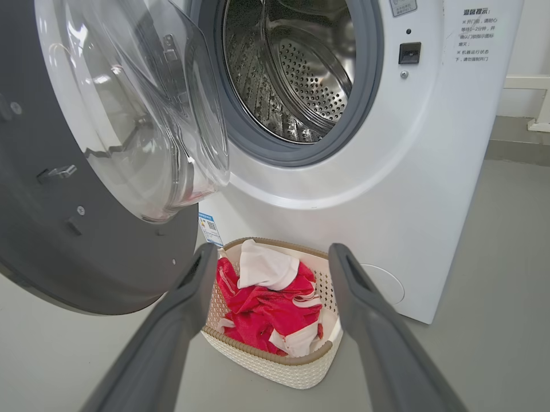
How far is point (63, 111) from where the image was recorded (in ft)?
0.667

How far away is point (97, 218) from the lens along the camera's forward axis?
223mm

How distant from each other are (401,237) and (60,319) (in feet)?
2.835

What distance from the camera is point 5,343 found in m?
0.662

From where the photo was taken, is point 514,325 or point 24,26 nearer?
point 24,26

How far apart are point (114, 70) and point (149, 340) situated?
0.259m

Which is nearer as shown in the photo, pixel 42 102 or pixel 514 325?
pixel 42 102

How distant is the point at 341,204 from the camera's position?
48.5 centimetres

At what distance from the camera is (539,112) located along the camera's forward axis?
1032mm

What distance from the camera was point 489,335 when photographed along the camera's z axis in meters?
0.518

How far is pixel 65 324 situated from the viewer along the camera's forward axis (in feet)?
2.264

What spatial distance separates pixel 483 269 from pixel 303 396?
50.6 centimetres

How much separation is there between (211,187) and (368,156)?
24.6 cm

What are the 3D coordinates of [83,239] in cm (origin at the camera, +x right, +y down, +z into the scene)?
(-14.8, 2.6, 20.9)

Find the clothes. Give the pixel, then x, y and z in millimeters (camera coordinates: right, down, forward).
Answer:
[264,309], at (-21, 201, 529)

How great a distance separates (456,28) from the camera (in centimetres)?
29.5

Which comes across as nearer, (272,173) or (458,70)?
(458,70)

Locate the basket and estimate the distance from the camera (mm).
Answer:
(269, 357), 395 mm

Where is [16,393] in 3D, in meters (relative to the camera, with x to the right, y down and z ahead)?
(-0.573, 0.415, 0.542)
